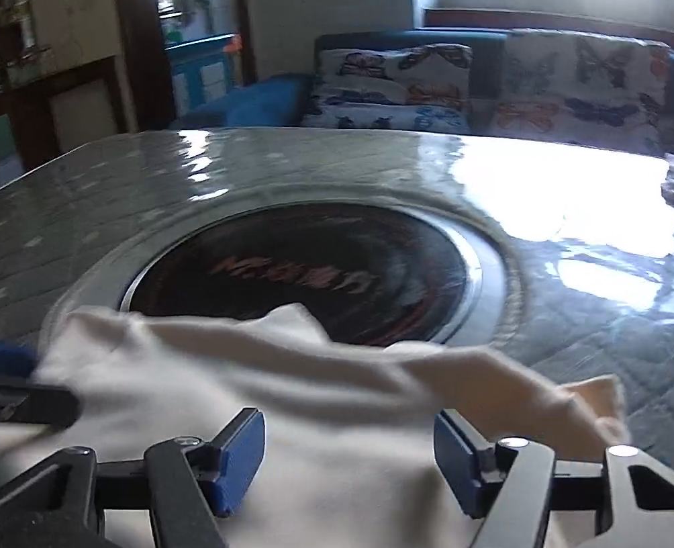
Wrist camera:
range pixel [595, 66] to the cream garment at [315, 391] ... 1718 millimeters
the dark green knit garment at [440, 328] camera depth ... no dark green knit garment in this image
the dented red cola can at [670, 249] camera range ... can't see any dented red cola can
pixel [162, 59] or pixel [239, 152] nearer camera ... pixel [239, 152]
farther object (pixel [52, 99] | the hotplate at [308, 263]) ... pixel [52, 99]
